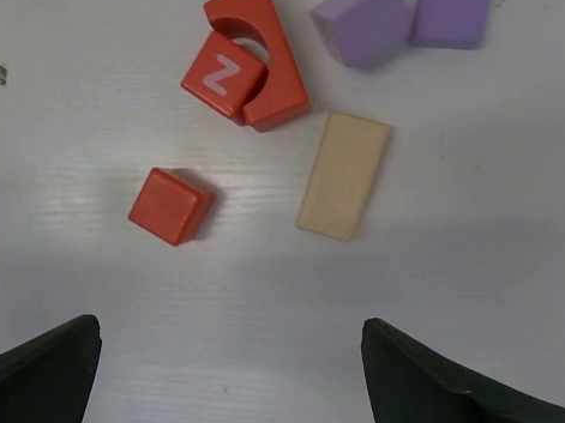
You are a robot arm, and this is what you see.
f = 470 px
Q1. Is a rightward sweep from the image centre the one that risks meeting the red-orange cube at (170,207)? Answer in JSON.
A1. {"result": "no"}

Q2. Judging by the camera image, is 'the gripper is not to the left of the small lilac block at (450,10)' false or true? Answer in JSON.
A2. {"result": "false"}

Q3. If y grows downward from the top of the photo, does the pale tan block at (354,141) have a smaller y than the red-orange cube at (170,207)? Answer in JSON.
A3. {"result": "yes"}

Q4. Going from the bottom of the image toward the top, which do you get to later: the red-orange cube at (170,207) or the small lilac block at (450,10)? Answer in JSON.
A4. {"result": "the small lilac block"}

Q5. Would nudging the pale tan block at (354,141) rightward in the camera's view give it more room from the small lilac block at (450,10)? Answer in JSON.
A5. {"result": "no"}

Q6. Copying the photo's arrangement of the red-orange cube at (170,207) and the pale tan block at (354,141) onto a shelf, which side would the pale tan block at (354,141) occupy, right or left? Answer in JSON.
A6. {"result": "right"}

